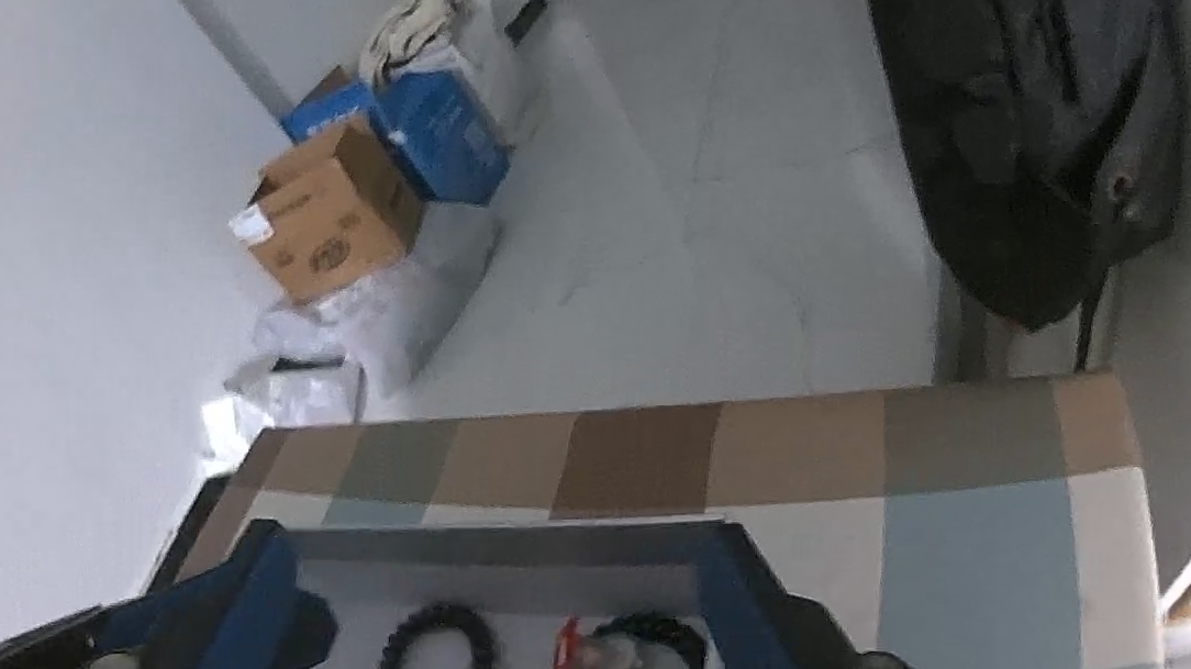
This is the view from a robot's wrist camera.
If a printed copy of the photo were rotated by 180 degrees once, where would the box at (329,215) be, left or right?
Right.
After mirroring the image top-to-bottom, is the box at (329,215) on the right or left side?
Left.
